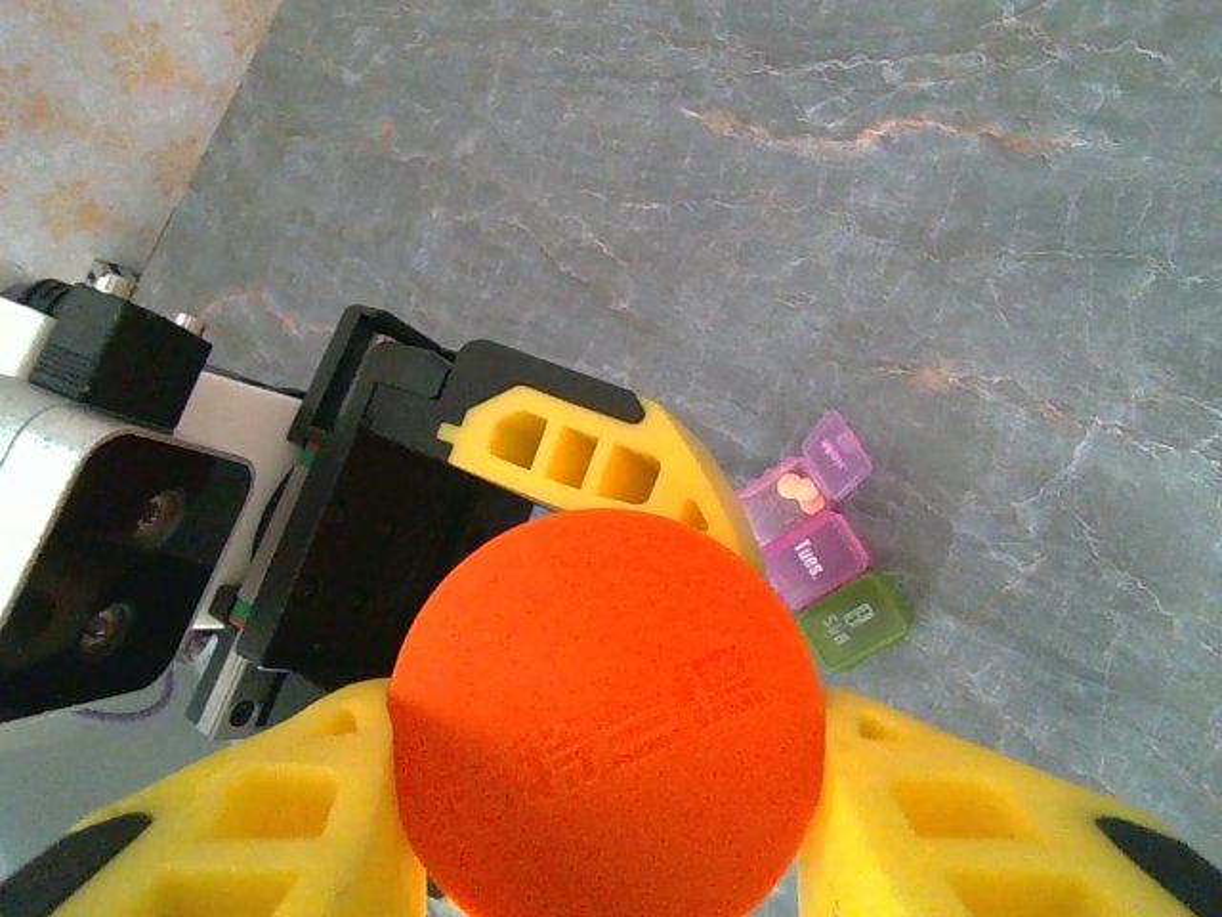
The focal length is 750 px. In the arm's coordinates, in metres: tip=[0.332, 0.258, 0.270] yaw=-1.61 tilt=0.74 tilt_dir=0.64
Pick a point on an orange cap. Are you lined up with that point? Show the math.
Orange cap: pixel (608, 707)
Where the gripper would land, going straight down: (621, 733)
Offset right in the picture ≈ 0.006 m
Offset up in the picture ≈ 0.006 m
Picture right, in the arm's axes = (cos(yaw), sin(yaw)) = (cos(-1.61), sin(-1.61)) = (-0.039, -0.999)
Picture up, in the arm's axes = (-sin(yaw), cos(yaw)) = (0.999, -0.039)
Move = offset right × picture right + offset up × picture up = 0.006 × (-0.039, -0.999) + 0.006 × (0.999, -0.039) = (0.006, -0.006) m
Goal = tip + move = (0.332, 0.258) + (0.006, -0.006) = (0.338, 0.252) m
Distance to move = √(0.006² + (-0.006)²) = 0.008 m
Lined up (within 0.02 m)? 0.008 < 0.02, so yes
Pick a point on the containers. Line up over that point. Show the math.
Containers: pixel (821, 545)
Where the gripper would land, going straight down: (621, 733)
Offset right in the picture ≈ -0.035 m, ignoring height (the point only appears right of the landing spot because of the viewpoint)
Offset up in the picture ≈ 0.018 m
Picture right, in the arm's axes = (cos(yaw), sin(yaw)) = (cos(-1.61), sin(-1.61)) = (-0.039, -0.999)
Picture up, in the arm's axes = (-sin(yaw), cos(yaw)) = (0.999, -0.039)
Move = offset right × picture right + offset up × picture up = -0.035 × (-0.039, -0.999) + 0.018 × (0.999, -0.039) = (0.019, 0.034) m
Goal = tip + move = (0.332, 0.258) + (0.019, 0.034) = (0.351, 0.292) m
Distance to move = √(0.019² + 0.034²) = 0.039 m
Lined up to begin with (within 0.02 m)? 0.039 ≥ 0.02, so no
